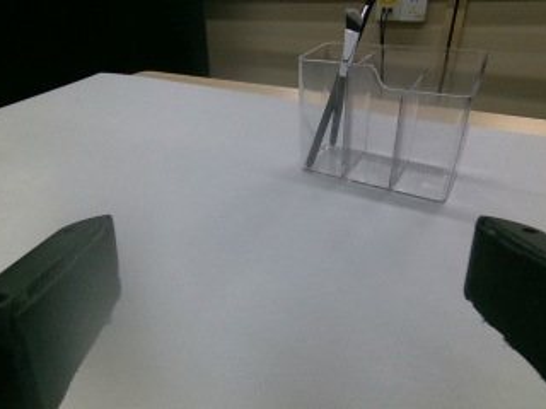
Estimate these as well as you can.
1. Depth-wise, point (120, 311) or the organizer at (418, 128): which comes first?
Point (120, 311), by the look of it.
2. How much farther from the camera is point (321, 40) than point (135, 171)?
Point (321, 40) is farther by 116.7 centimetres.
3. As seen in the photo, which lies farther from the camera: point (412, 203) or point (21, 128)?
Point (21, 128) is deeper.
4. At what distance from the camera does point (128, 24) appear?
About 110.6 centimetres.
